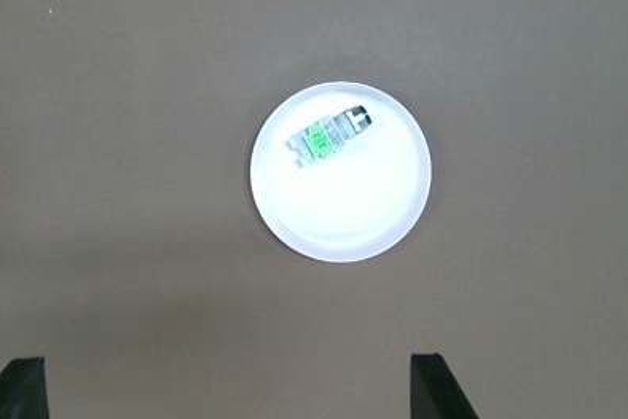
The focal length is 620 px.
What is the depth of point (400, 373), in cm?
64.9
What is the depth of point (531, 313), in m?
0.648
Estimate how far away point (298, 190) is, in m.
0.642
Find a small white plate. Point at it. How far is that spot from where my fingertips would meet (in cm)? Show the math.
Where the fingertips would meet: at (229, 367), depth ≈ 16.4 cm
Small white plate: at (346, 207), depth ≈ 64.2 cm
Ahead = object depth - fingertip depth = 64.2 - 16.4 = 47.8 cm
Right of the fingertips ≈ 9.1 cm
Down from the fingertips ≈ 0.8 cm
Straight-line distance = sqrt(ahead^2 + right^2 + down^2) = sqrt(47.8^2 + 9.1^2 + 0.8^2) = 48.7 cm
